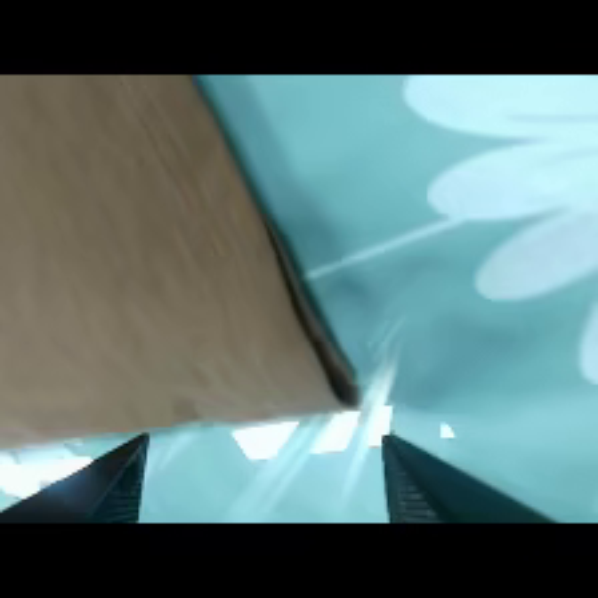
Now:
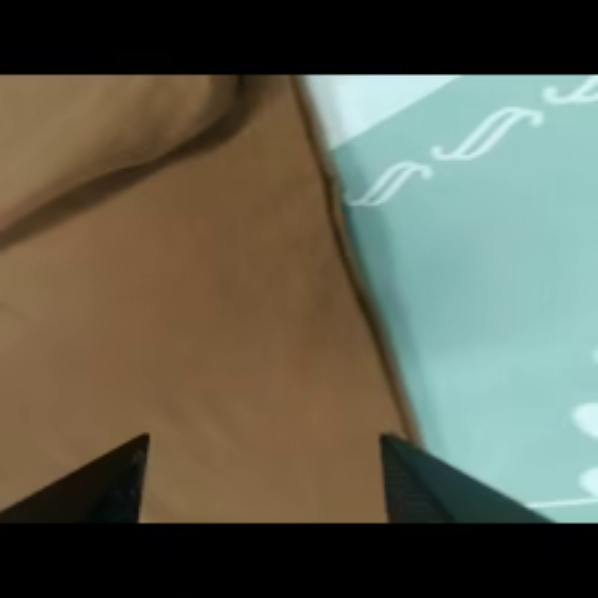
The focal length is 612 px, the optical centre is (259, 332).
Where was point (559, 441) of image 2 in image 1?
[398, 161]
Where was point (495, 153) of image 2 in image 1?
out of view
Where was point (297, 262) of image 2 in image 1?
out of view
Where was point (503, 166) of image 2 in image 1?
out of view
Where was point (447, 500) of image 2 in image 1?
on the gripper
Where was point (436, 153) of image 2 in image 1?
out of view
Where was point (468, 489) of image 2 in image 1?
on the gripper
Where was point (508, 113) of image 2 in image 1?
out of view
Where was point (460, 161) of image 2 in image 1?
out of view
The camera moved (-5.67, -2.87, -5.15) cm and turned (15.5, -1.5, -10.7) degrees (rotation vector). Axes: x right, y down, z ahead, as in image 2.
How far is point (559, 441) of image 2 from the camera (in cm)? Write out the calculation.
Match in image 1: (398, 161)
Lens distortion: small
With the camera's turn undone = (398, 161) rotated by (-15.5, 1.5, 10.7) degrees = (424, 359)
Shift in x = 424 - 559 = -135 px
Pixels from centre = 424 - 259 = 165 px
Depth = (focal length · move right - pixels from centre · move ahead) / shift = (612 · (-5.67) - 165 · (-5.15)) / (-135) = (-3470.04 - (-849.75)) / (-135) = -2620.29 / (-135) = 19.4 cm
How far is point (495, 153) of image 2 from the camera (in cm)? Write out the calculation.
Match in image 1: out of view, so can't triangulate
Depth by eye ≈ 18.6 cm
